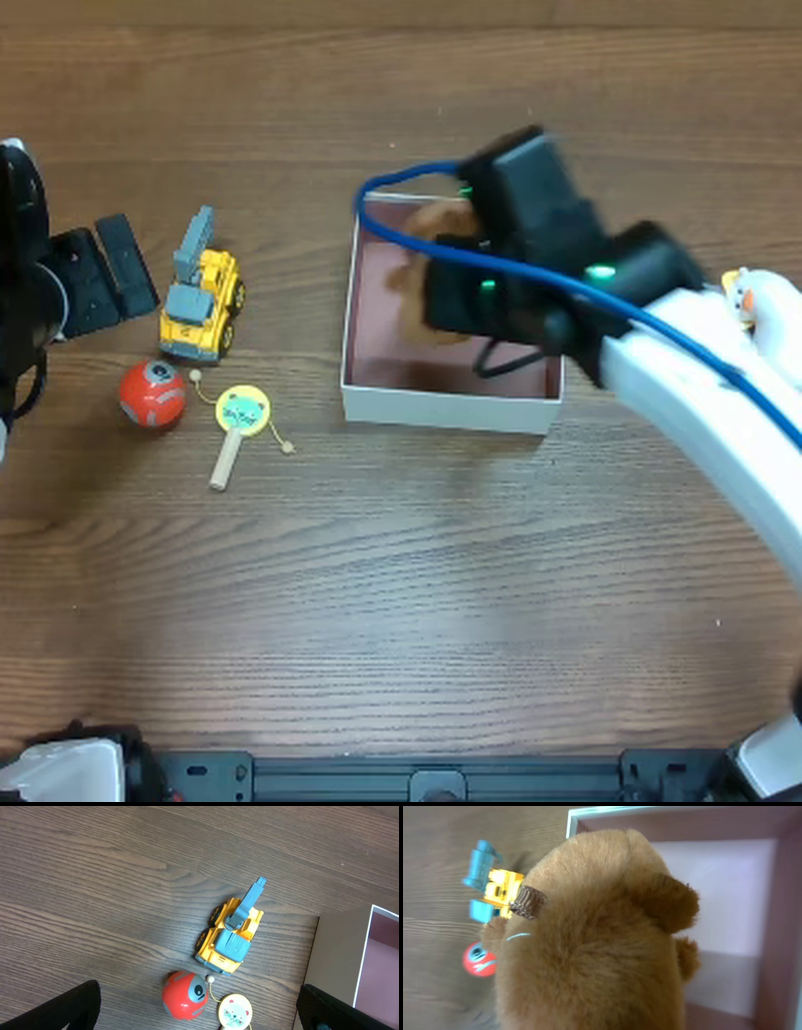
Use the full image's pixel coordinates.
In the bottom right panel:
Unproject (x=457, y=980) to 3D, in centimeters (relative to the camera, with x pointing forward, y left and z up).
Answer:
(39.4, 28.1, -12.6)

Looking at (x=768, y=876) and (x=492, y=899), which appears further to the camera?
(x=492, y=899)

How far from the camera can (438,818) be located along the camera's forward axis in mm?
423

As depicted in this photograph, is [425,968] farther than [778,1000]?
Yes

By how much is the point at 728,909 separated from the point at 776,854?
70 mm

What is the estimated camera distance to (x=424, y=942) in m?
0.437

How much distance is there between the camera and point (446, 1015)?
40.5 cm

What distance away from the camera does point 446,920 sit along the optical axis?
409 mm

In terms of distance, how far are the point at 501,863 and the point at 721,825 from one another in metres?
0.331

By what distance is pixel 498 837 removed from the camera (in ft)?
1.171

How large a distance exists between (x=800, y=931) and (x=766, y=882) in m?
0.087

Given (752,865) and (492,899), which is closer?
(752,865)

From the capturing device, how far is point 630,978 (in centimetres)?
6.1

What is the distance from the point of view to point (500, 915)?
0.289 m

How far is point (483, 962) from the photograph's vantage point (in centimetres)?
30.0

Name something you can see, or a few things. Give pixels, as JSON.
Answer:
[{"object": "brown plush bear", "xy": [602, 943]}]

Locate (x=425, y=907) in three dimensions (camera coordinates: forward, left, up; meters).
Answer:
(0.438, 0.384, 0.022)

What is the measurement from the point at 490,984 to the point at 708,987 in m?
0.349
